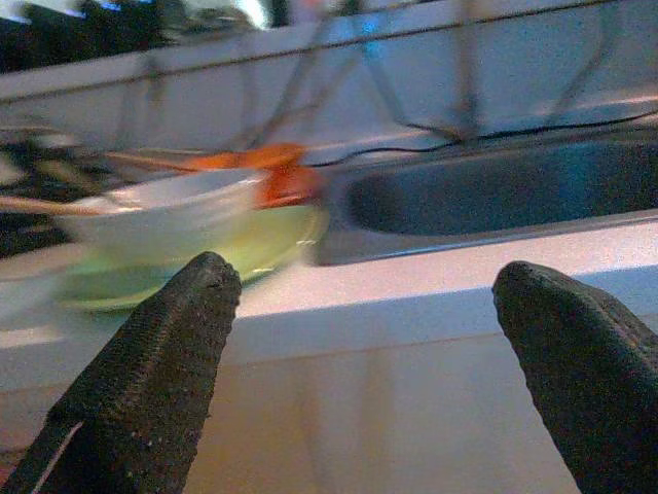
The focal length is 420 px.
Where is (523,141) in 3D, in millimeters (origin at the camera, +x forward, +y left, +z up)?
(680, -322, 176)

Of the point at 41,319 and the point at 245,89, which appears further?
the point at 245,89

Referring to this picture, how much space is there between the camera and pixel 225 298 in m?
0.097

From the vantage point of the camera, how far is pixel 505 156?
25.58 inches

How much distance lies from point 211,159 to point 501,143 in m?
0.469

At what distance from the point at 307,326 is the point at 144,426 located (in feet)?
0.683

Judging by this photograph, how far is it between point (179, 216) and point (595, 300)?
0.259m

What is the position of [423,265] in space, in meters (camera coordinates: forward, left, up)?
(0.302, -0.068, -0.013)

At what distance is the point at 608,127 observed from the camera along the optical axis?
681 millimetres

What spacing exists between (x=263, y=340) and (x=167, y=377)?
0.208m

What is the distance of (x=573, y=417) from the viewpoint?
0.235ft

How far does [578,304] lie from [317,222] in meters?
0.315

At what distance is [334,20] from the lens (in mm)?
643

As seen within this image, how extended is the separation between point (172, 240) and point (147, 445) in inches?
9.81

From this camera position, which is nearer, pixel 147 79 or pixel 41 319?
pixel 41 319

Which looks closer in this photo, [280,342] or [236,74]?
[280,342]

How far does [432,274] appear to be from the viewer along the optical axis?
0.939 feet

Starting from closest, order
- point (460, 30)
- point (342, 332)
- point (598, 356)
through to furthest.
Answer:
point (598, 356) → point (342, 332) → point (460, 30)

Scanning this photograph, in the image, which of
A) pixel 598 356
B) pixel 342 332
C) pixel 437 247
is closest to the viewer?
pixel 598 356

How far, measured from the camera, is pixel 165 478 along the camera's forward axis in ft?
0.220

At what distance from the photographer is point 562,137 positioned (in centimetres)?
67.0

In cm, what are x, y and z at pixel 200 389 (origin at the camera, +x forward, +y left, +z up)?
(8.1, 2.5, -2.8)

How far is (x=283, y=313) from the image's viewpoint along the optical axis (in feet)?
0.880
